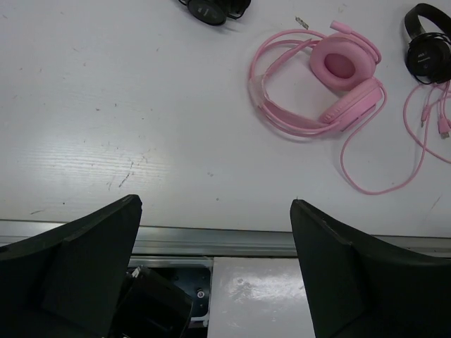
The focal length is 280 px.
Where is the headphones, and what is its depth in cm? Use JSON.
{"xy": [345, 58], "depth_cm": 44.3}
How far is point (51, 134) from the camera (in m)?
0.378
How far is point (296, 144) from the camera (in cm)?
48.5
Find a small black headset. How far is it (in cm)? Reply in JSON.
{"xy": [428, 58], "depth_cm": 54.0}
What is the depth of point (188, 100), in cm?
43.8
